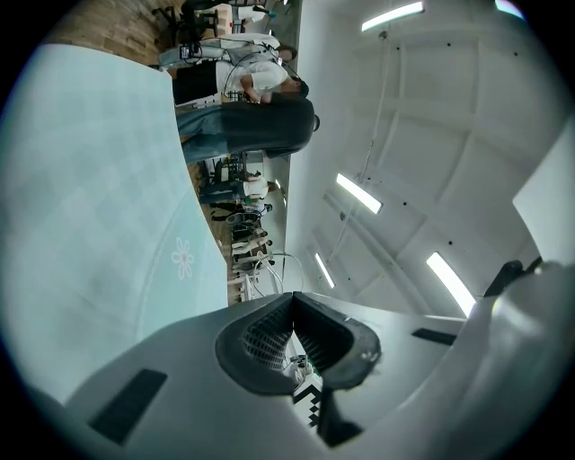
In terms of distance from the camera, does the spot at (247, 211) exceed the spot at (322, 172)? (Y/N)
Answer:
N
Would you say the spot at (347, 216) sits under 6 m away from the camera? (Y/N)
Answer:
Y
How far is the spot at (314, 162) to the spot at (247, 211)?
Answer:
around 2.17 m
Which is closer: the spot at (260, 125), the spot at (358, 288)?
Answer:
the spot at (260, 125)
